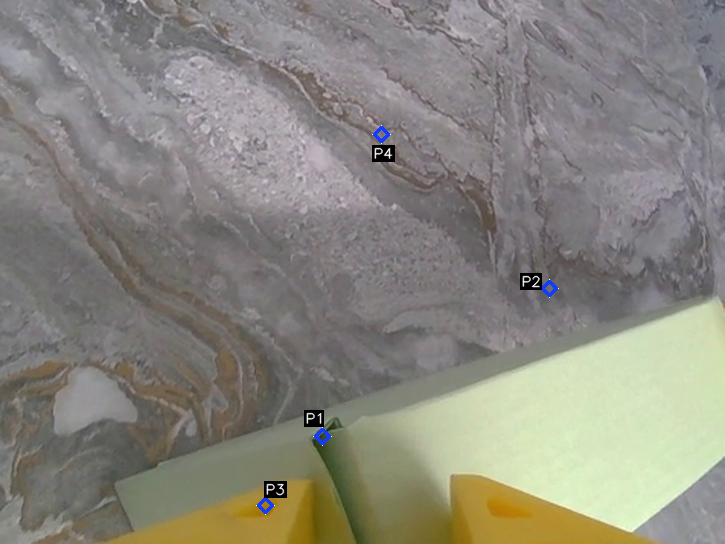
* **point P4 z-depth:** 10.6 inches.
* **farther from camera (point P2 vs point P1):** Point P2.
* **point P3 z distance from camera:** 3.2 inches.
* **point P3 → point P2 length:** 10.0 inches.
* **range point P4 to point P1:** 7.8 inches.
